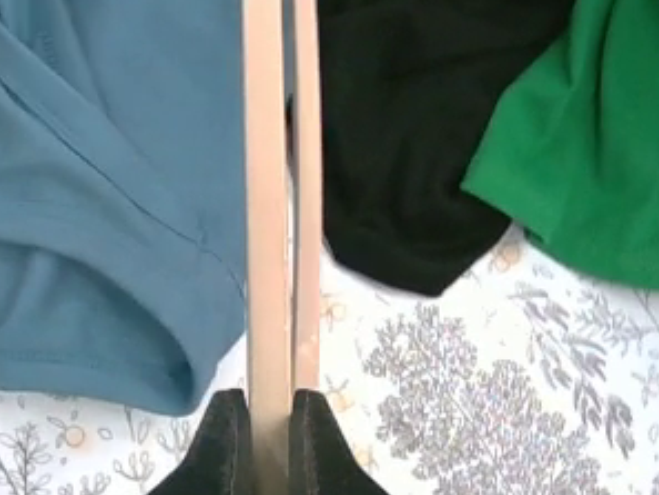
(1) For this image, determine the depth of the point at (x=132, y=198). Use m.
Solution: ~0.362 metres
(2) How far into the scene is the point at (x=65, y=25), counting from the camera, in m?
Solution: ~0.367 metres
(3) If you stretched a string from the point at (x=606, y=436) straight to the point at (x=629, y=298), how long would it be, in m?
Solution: ~0.074 metres
